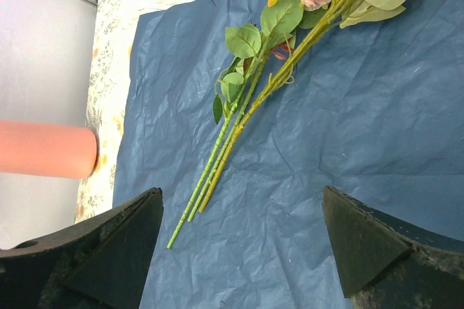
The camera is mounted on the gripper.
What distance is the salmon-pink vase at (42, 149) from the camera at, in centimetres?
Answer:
I'd estimate 56.2 cm.
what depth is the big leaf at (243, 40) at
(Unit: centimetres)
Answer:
Estimated at 25.6 cm.
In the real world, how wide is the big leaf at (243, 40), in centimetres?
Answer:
About 3.3 cm, judging by the image.
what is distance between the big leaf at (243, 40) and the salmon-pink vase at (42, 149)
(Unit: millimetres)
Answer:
About 519 mm, straight-line.
